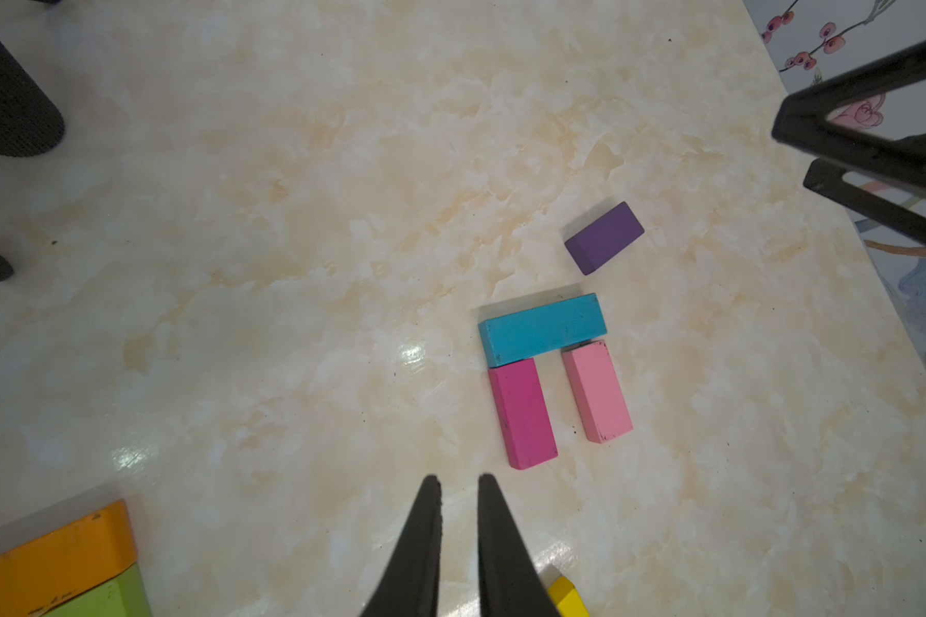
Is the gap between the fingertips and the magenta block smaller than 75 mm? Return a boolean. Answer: false
